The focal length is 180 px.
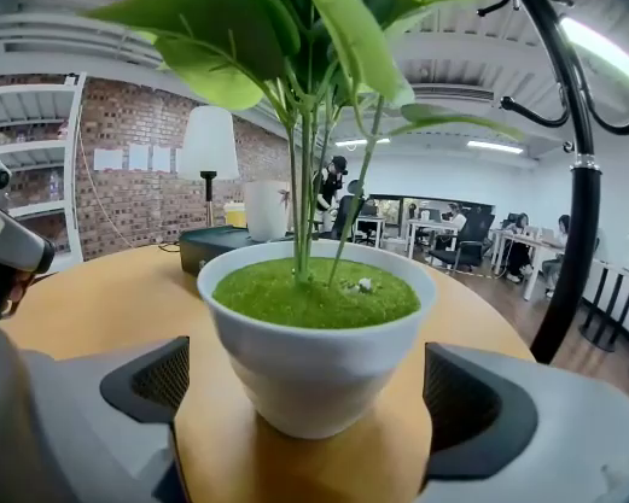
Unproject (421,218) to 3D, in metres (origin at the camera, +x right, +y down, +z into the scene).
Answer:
(2.004, -0.610, 3.184)

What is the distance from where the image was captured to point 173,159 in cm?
168.2

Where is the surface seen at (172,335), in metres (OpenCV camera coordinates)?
(-0.144, 0.086, 0.146)

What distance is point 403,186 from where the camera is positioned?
4.354 m

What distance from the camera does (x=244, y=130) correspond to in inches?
99.15

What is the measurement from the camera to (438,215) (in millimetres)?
2975

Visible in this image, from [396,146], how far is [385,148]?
0.903 ft

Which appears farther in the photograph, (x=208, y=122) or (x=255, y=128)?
(x=255, y=128)

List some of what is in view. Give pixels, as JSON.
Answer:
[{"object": "small white pot", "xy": [312, 340]}]

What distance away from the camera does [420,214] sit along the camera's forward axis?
328.7 cm

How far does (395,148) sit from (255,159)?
133.45 inches

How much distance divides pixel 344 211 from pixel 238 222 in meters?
1.623

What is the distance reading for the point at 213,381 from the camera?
10.8 centimetres

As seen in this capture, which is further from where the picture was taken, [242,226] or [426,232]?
[426,232]

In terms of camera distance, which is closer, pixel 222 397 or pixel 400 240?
pixel 222 397

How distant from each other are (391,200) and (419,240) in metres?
1.307

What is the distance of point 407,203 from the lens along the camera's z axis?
4547 mm

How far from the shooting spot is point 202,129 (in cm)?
33.2
